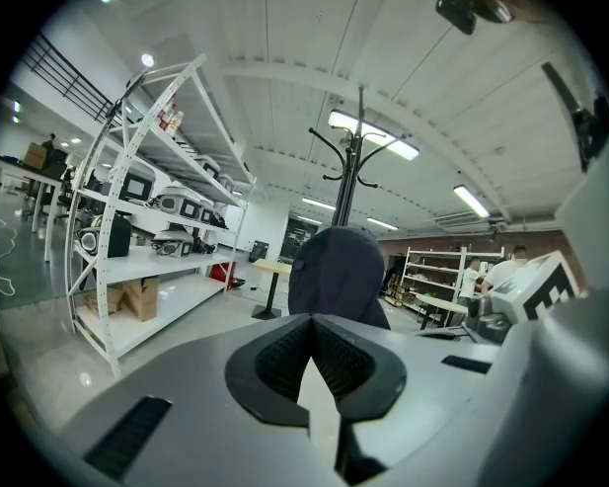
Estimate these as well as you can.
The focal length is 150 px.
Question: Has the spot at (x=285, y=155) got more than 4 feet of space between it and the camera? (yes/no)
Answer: Yes

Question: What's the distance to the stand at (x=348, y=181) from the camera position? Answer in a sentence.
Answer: In this image, the depth of the stand at (x=348, y=181) is roughly 1.7 feet.

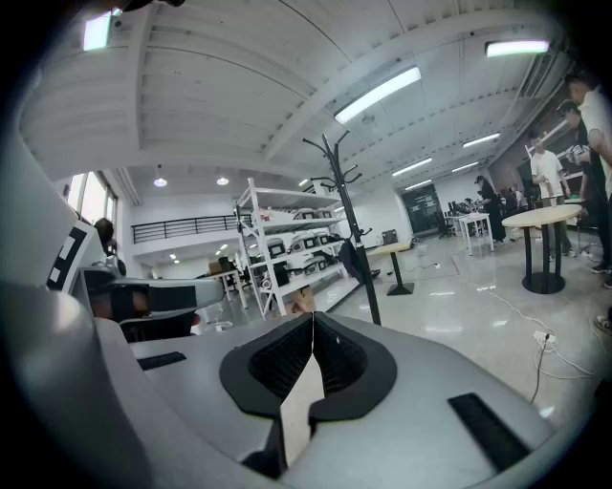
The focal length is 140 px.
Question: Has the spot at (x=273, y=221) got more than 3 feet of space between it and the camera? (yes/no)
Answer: Yes

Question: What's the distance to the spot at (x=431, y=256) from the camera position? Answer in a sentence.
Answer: In this image, the depth of the spot at (x=431, y=256) is roughly 10.1 feet.

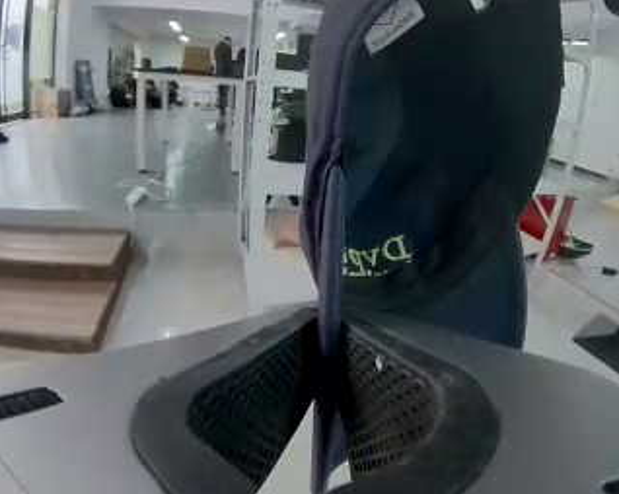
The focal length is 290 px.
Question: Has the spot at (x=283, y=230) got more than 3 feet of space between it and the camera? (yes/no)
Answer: Yes

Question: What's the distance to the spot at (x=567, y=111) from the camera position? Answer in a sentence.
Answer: In this image, the depth of the spot at (x=567, y=111) is roughly 10.0 feet.

